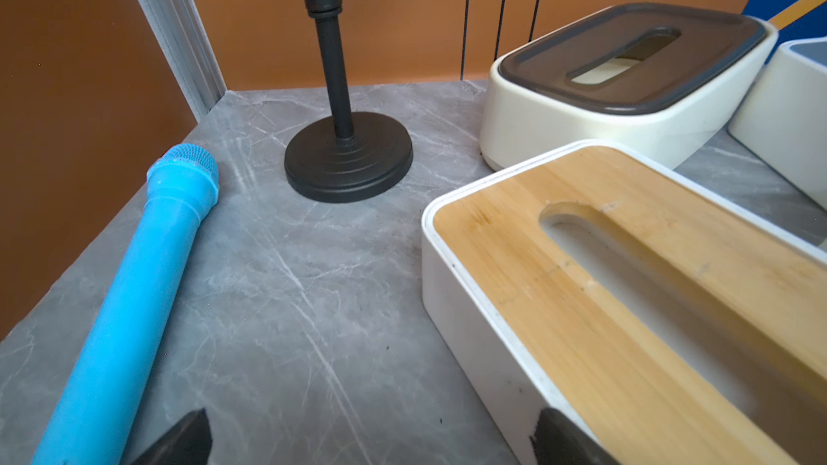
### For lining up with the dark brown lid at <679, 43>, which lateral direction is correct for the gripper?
right

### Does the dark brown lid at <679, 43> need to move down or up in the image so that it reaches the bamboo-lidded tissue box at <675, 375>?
down

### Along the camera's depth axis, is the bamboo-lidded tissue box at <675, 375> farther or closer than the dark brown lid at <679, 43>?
closer

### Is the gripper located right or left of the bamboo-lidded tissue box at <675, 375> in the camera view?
left

